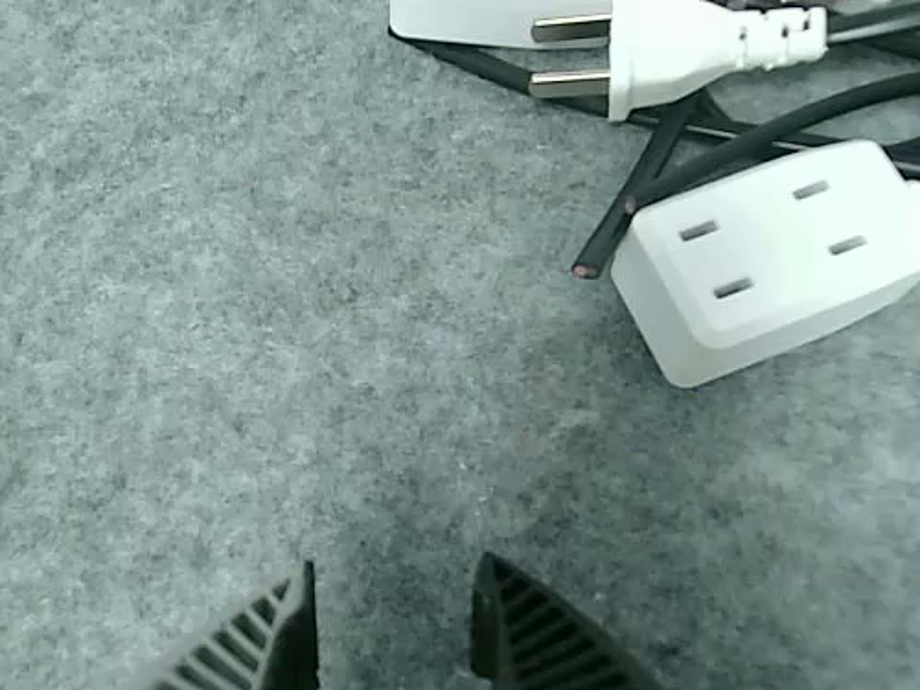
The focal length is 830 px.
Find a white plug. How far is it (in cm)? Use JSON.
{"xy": [746, 267], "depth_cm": 14.1}
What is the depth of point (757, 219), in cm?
14.4
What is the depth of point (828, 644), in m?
0.143
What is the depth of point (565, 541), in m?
0.154
